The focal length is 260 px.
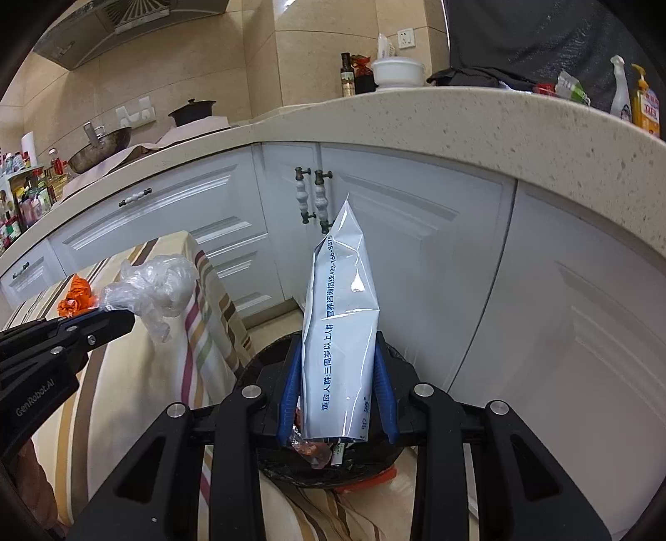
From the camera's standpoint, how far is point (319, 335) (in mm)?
110

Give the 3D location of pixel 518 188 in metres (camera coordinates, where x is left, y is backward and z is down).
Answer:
(-0.140, -0.151, -0.070)

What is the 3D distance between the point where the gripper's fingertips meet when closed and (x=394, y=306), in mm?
264

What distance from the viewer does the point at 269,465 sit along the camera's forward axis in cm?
24.5

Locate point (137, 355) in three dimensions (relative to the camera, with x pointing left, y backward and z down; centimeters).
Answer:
(18.6, -17.8, 7.1)

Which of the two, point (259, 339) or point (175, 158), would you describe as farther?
point (259, 339)

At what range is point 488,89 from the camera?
0.353 ft

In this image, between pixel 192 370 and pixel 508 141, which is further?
pixel 192 370

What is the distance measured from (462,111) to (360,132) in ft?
0.447

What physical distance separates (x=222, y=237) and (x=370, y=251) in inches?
22.77

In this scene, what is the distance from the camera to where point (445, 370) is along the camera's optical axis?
0.316m

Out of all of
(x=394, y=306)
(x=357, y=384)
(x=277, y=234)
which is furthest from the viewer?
(x=277, y=234)

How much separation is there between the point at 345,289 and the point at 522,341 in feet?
0.627

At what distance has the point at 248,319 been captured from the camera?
984mm

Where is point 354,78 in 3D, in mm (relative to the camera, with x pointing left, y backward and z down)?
(-62, -655, -675)

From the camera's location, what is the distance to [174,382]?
20.1 cm

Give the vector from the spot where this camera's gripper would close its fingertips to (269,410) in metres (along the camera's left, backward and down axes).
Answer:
(0.023, 0.057, 0.005)

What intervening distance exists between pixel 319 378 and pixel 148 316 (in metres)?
0.113

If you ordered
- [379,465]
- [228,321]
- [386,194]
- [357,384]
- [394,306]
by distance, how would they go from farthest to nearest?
[228,321], [394,306], [386,194], [379,465], [357,384]

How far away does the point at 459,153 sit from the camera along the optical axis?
15.6 cm

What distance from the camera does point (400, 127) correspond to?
19.4 centimetres

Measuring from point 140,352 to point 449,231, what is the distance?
324 millimetres

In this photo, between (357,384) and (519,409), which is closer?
(357,384)

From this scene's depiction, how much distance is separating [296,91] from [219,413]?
928mm

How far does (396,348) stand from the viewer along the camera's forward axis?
1.353 ft

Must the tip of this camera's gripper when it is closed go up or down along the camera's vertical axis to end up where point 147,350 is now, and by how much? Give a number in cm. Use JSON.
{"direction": "down", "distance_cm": 3.1}

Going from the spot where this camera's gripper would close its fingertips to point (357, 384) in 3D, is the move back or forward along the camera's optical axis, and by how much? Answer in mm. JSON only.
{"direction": "back", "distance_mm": 32}
